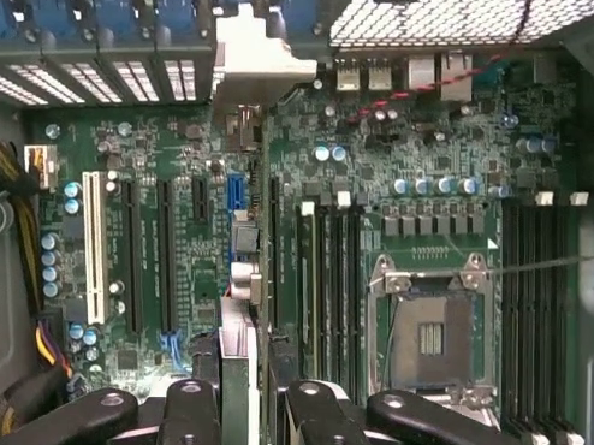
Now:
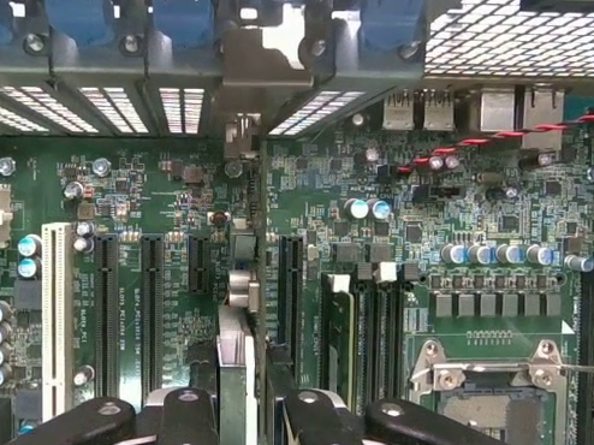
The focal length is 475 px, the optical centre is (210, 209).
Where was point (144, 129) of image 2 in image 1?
[156, 97]
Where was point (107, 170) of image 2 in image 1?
[129, 131]
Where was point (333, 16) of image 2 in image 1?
[270, 10]
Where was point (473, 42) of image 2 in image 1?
[381, 22]
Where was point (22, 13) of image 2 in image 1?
[79, 17]
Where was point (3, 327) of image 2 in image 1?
[55, 252]
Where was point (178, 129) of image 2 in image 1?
[181, 97]
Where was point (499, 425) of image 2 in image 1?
[439, 320]
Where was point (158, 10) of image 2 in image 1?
[161, 12]
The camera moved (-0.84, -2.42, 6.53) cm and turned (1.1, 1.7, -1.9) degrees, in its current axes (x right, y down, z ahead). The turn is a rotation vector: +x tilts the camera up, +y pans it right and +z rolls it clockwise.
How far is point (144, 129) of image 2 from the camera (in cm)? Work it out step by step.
Same point in image 1: (156, 97)
Lens distortion: small
Without the rotation = (156, 97) rotated by (-1.1, -1.7, 1.9) degrees = (146, 104)
Parallax in y = 104 − 129 = -25 px
Pixels from centre = 104 − 209 = -105 px
Depth = (focal length × move down − pixels from centre × move ahead) ÷ parallax = (475 × (-2.42) − (-105) × 6.53) ÷ (-25) = (-1149.5 − (-685.65)) ÷ (-25) = -463.85 ÷ (-25) = 18.6 cm
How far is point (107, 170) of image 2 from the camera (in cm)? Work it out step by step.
Same point in image 1: (129, 131)
Lens distortion: small
Without the rotation = (129, 131) rotated by (-1.1, -1.7, 1.9) degrees = (117, 137)
Parallax in y = 137 − 170 = -33 px
Pixels from centre = 137 − 209 = -72 px
Depth = (focal length × move down − pixels from centre × move ahead) ÷ parallax = (475 × (-2.42) − (-72) × 6.53) ÷ (-33) = (-1149.5 − (-470.16)) ÷ (-33) = -679.34 ÷ (-33) = 20.6 cm
